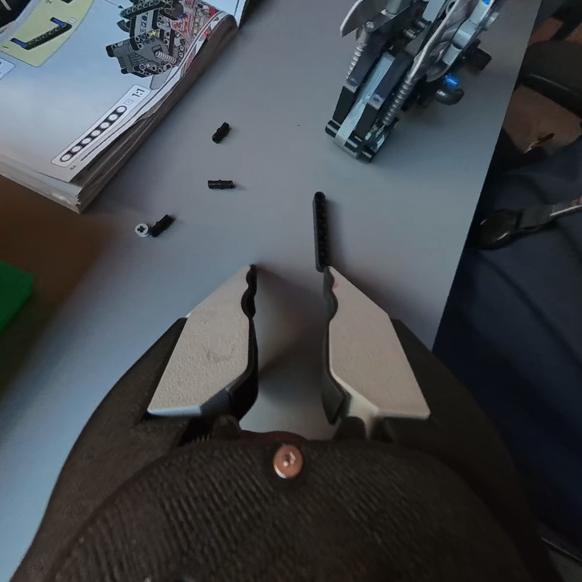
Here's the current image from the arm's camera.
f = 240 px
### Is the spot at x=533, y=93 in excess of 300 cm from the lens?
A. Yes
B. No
B.

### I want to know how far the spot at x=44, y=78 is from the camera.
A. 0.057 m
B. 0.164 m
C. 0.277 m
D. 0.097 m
B.

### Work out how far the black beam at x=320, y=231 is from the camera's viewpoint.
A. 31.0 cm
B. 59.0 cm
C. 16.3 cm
C.

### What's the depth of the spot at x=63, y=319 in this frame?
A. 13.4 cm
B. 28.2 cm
A.

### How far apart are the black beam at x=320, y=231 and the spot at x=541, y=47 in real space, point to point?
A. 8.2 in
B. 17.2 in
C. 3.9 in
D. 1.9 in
B.

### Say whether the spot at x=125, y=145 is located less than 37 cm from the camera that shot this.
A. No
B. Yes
B.

